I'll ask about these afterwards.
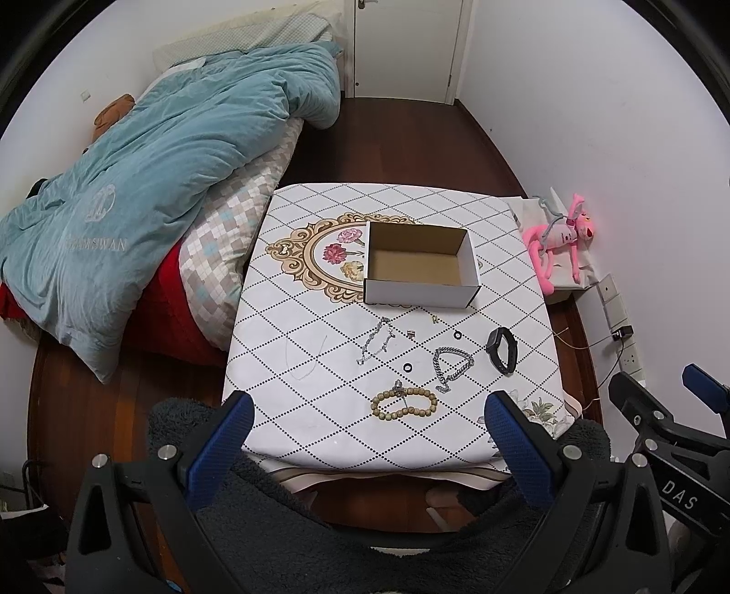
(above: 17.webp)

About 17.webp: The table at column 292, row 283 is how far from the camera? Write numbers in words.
Nineteen inches.
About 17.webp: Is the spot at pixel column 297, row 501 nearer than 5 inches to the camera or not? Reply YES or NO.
NO.
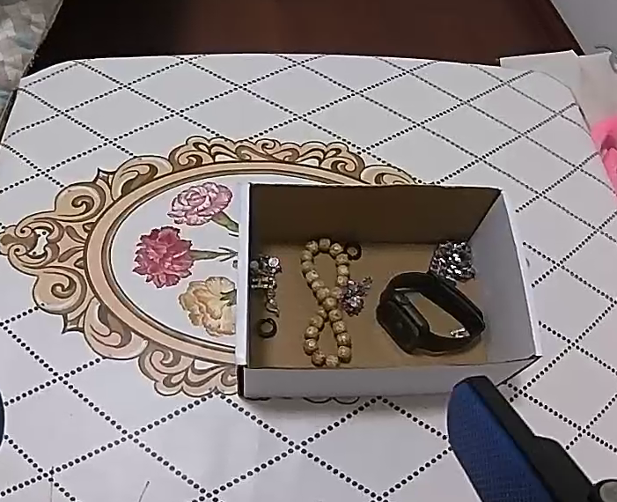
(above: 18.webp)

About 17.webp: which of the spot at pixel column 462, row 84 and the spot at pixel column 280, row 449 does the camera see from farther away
The spot at pixel column 462, row 84.
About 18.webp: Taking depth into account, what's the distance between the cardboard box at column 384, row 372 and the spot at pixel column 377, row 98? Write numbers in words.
Eleven inches.
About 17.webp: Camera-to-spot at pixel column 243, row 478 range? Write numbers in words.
Eleven inches.
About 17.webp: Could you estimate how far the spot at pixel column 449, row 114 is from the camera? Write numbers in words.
Seventy inches.
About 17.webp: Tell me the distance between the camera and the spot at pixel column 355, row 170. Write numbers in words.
Fifty-two inches.
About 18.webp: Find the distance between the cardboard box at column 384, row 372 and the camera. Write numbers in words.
Twelve inches.
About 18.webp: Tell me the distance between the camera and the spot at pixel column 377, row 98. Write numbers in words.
Nineteen inches.
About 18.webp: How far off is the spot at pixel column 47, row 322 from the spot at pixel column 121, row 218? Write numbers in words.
Four inches.
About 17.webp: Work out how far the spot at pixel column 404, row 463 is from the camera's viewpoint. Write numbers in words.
Fourteen inches.
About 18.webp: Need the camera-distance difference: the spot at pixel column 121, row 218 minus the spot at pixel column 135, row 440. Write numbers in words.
Three inches.
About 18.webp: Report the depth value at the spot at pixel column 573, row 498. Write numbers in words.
Three inches.
